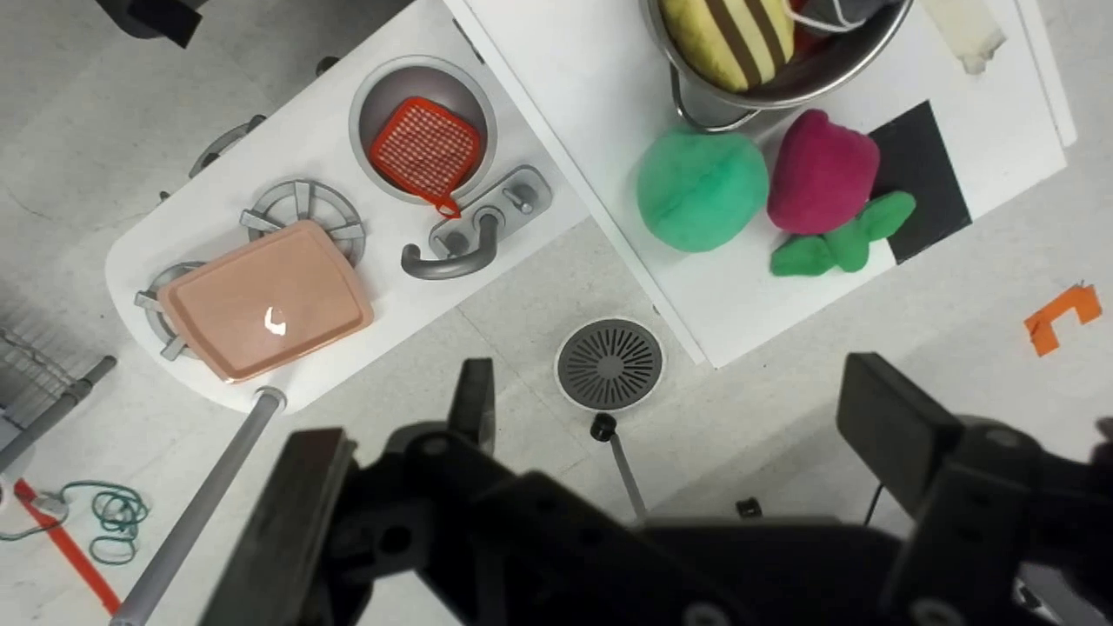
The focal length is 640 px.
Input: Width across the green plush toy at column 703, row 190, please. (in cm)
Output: roughly 6.8 cm
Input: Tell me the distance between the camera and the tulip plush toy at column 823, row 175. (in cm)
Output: roughly 33.0 cm
